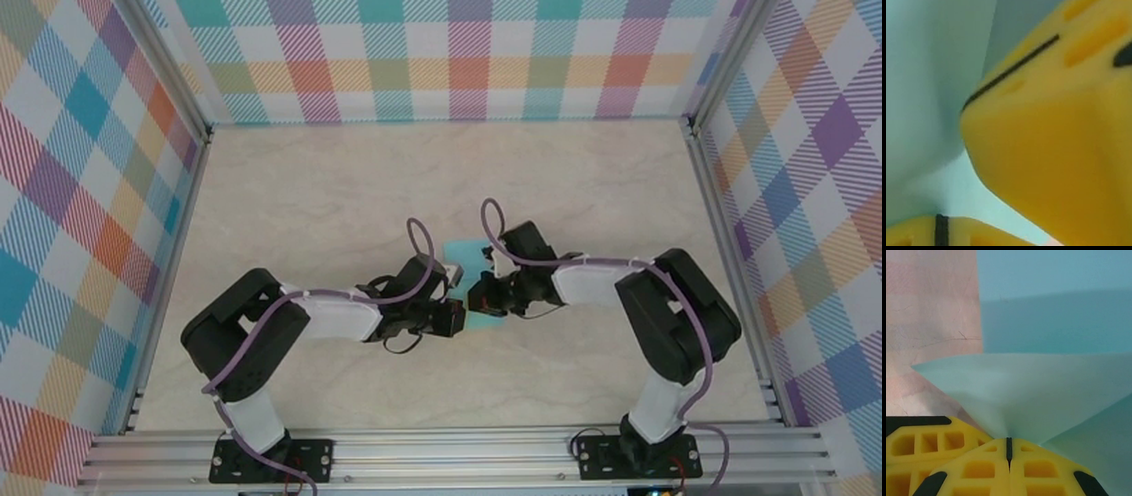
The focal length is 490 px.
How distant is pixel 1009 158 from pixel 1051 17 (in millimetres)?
30

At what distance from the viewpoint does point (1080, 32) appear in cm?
6.8

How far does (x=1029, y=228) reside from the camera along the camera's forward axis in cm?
11.2

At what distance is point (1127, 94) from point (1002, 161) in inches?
1.09

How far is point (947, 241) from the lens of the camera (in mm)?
81

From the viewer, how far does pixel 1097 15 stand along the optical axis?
6.9 cm

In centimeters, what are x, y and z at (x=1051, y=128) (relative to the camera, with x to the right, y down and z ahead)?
(0.5, 0.0, 6.2)

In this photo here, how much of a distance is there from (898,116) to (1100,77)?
0.160 ft

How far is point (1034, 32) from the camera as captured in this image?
0.290 feet

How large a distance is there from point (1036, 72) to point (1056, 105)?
11 mm

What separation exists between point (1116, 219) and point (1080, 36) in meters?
0.024

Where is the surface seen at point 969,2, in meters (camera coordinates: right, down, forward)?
(-0.008, -0.025, 0.100)

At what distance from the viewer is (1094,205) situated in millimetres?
64

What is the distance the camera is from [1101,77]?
2.11 inches

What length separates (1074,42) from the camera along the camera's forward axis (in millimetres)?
66

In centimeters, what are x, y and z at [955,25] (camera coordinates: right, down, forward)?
(-1.1, -2.0, 9.8)

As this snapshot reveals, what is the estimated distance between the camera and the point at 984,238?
0.084 m
